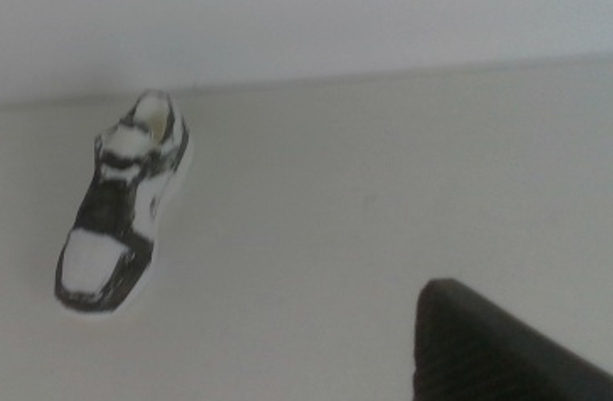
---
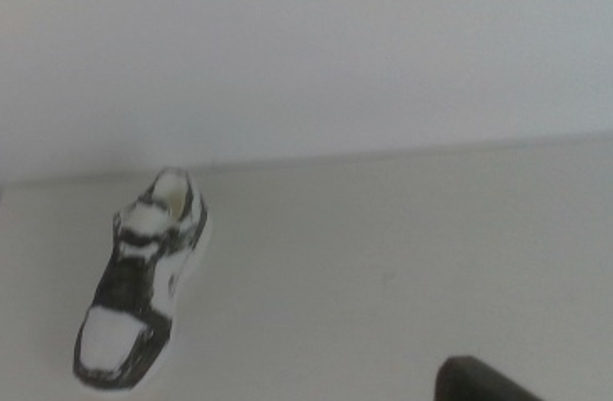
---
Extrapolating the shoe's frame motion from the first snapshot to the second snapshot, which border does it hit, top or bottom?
Bottom
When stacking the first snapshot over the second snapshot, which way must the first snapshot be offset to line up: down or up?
Down
